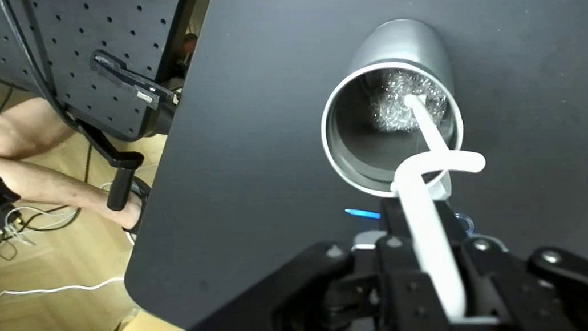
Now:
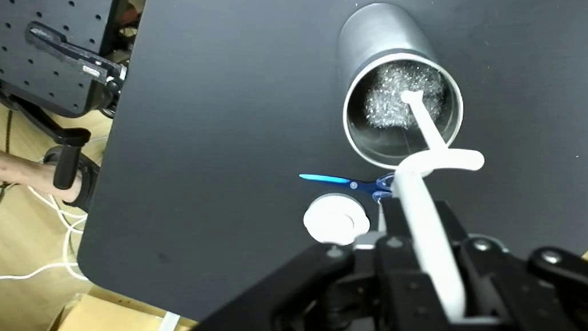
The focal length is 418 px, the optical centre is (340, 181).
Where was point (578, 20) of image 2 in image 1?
out of view
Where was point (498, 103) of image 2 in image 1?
[571, 142]
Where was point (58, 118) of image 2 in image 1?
[116, 142]
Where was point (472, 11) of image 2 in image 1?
[543, 39]
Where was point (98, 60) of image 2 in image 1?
[153, 87]
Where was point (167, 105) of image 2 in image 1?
[215, 132]
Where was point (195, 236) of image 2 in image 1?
[236, 266]
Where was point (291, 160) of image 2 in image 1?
[336, 194]
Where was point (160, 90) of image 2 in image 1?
[209, 117]
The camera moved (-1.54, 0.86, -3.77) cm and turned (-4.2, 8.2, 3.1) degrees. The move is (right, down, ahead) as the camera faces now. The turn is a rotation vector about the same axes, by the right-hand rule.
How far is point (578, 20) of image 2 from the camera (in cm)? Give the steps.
In image 1: out of view, so can't triangulate
Depth: about 47.9 cm
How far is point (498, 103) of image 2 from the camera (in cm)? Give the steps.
In image 1: (571, 142)
Lens distortion: small
Corrected for the turn = (571, 142) rotated by (4.2, -8.2, -3.1) degrees = (497, 104)
Shift in x = 497 - 498 = -1 px, too small to triangulate
Depth: about 52.7 cm
